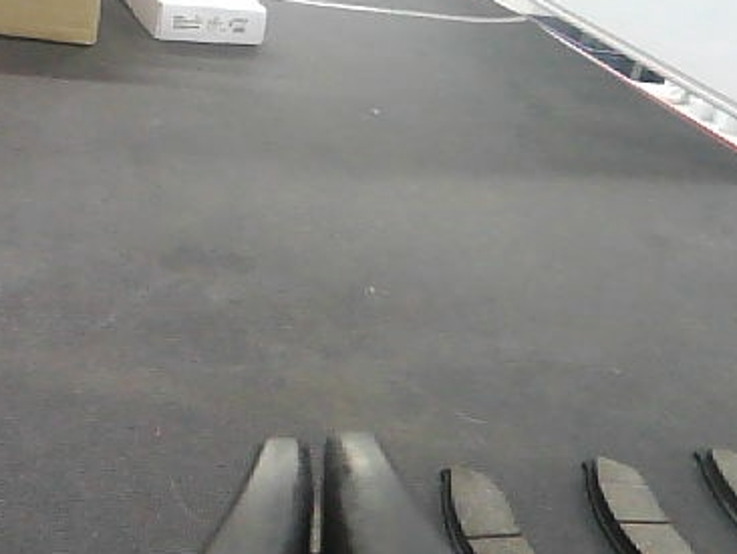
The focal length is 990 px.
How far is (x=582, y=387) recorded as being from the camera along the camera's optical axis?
2.193ft

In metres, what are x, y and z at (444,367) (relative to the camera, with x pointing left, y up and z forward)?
(-0.049, -0.059, 0.653)

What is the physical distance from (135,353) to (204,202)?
234 mm

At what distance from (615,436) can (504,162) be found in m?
0.464

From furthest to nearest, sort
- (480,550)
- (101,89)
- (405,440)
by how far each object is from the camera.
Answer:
(101,89)
(405,440)
(480,550)

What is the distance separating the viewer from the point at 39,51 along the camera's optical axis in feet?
3.414

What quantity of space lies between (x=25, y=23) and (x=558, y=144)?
0.602m

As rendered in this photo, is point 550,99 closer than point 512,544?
No

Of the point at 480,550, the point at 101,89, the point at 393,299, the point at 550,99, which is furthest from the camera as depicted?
the point at 550,99

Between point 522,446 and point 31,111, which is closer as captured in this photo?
point 522,446

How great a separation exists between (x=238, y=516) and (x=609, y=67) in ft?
4.933

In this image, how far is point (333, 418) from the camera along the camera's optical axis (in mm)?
580

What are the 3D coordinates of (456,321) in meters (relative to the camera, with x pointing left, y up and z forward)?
(-0.062, -0.032, 0.711)

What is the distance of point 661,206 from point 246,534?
972 millimetres

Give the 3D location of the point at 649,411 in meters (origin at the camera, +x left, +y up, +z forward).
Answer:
(-0.182, -0.088, 0.660)

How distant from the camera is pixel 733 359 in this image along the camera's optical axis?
0.750m

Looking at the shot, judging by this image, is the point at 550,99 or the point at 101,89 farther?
the point at 550,99

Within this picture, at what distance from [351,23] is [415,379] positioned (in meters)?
0.917

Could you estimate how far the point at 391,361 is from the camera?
64.7cm

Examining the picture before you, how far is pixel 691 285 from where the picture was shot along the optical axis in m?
0.856

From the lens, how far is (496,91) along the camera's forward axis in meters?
1.270

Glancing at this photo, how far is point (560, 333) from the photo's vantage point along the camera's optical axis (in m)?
0.729

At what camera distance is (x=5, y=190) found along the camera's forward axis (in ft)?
2.452
